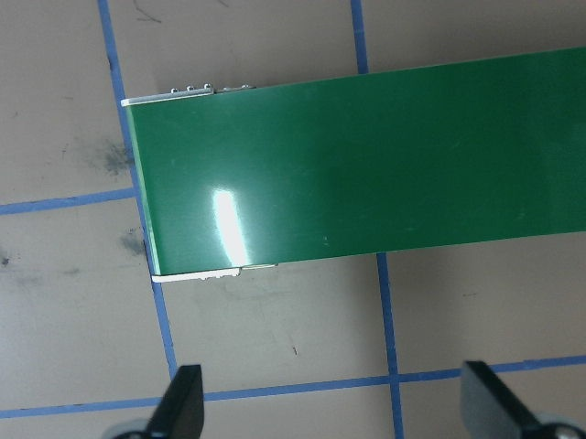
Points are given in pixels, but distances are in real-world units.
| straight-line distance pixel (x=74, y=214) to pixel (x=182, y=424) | 389 millimetres |
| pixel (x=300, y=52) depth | 409 millimetres |
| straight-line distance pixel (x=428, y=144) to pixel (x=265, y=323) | 249 millimetres |
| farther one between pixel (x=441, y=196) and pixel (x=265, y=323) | pixel (x=265, y=323) |
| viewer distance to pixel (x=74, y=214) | 446 millimetres |
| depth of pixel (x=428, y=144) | 354 millimetres |
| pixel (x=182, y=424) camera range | 119 millimetres |
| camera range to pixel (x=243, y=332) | 459 millimetres |
